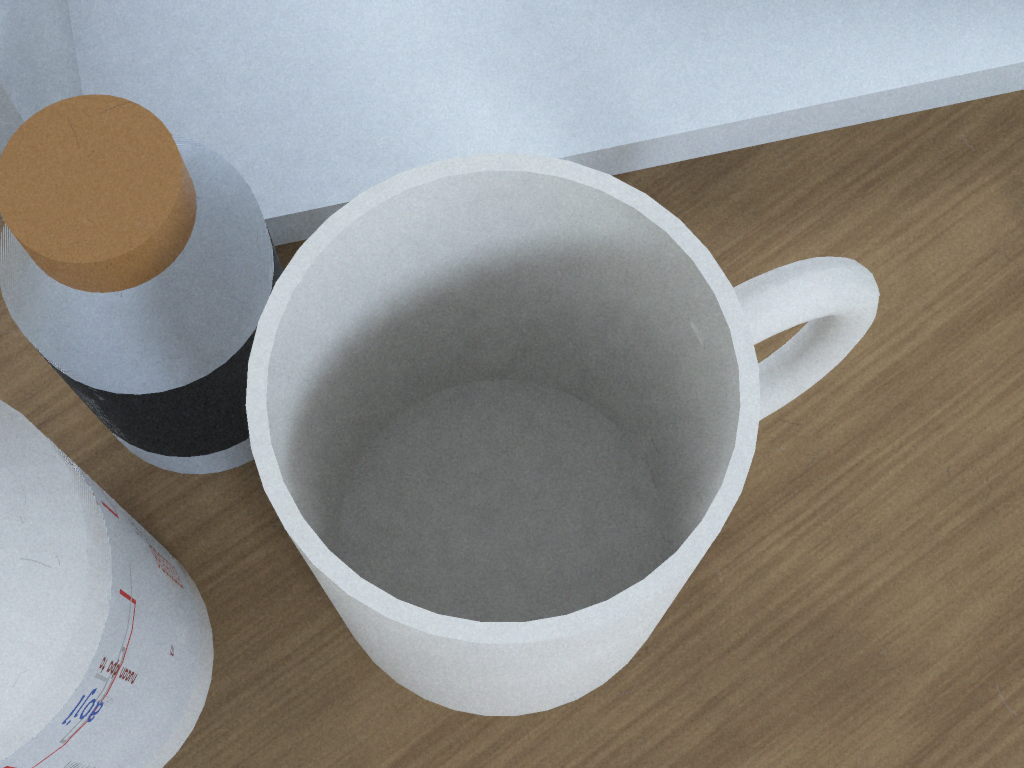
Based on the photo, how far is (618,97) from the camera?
13.46 inches

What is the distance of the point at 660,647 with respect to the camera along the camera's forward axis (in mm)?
319

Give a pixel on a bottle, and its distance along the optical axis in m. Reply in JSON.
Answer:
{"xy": [137, 275], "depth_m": 0.247}

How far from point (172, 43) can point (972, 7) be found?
186 mm

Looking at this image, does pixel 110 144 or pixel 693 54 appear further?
pixel 693 54

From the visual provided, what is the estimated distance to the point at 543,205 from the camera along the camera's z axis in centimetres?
24.3

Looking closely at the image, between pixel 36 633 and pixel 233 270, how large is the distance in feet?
0.256

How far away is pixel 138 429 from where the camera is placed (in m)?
0.297

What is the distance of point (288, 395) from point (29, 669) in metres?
0.058

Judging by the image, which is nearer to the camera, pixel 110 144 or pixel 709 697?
pixel 110 144

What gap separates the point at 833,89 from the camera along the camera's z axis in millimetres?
343

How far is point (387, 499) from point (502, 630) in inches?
4.61

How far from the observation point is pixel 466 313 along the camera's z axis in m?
0.290

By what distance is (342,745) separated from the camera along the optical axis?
1.024 ft

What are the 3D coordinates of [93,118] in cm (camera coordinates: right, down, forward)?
(-6.9, -4.3, 24.5)

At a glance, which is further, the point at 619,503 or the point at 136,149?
the point at 619,503

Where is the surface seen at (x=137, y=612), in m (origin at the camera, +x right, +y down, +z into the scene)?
(-0.063, 0.038, 0.250)

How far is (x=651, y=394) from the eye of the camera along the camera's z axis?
0.291 m
